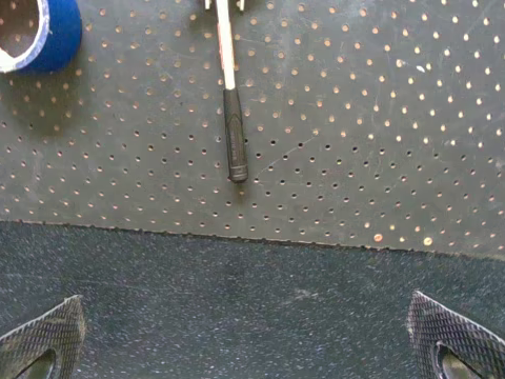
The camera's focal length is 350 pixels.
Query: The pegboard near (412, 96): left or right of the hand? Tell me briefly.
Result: My answer: right.
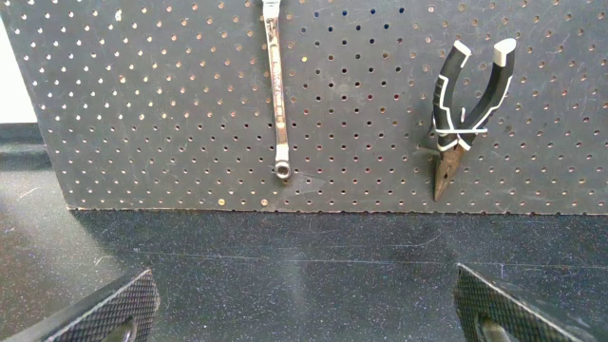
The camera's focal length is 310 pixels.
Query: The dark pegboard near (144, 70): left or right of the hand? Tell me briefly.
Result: My answer: left.
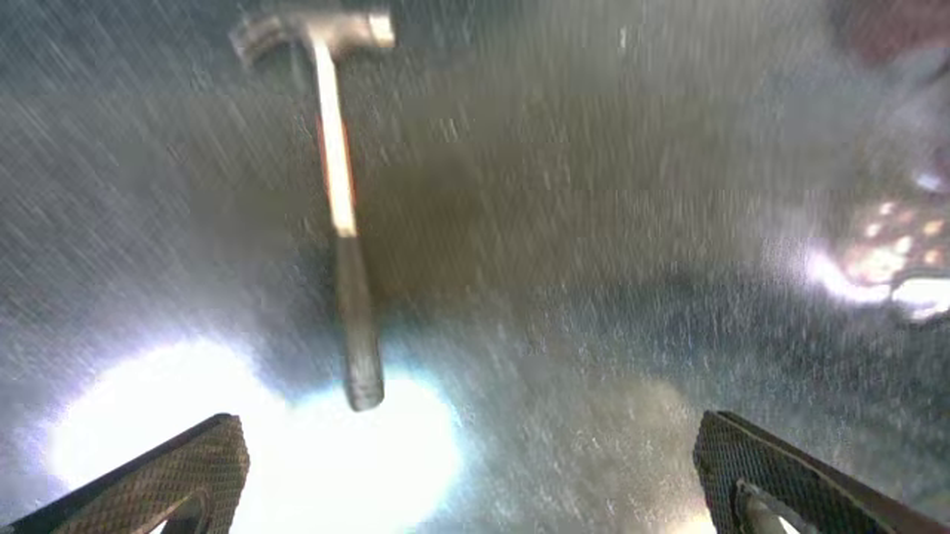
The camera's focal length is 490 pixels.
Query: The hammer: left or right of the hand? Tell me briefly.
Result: My answer: left.
